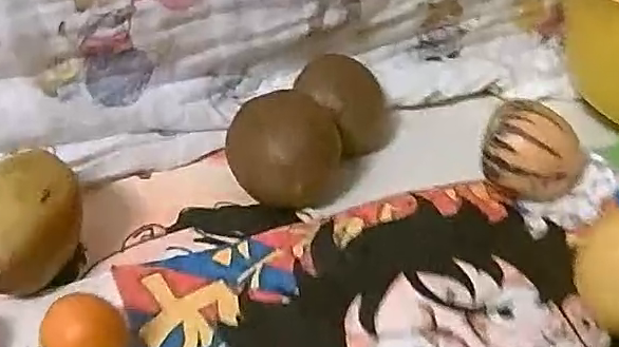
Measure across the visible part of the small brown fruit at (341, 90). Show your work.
Physical size ≈ 6.1 cm
Endpoints: (316, 58), (381, 143)
Size in the image = sqrt((381 - 316)^2 + (143 - 58)^2) = 107 px
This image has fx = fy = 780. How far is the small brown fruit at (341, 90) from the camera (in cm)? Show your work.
Depth = focal length * physical size / size in the image = 780 * 6.1 / 107 = 44.5 cm
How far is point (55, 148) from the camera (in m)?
0.389
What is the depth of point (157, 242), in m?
0.376
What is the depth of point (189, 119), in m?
0.425
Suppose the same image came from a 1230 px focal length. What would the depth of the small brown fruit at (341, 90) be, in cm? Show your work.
Depth = focal length * physical size / size in the image = 1230 * 6.1 / 107 = 70.1 cm
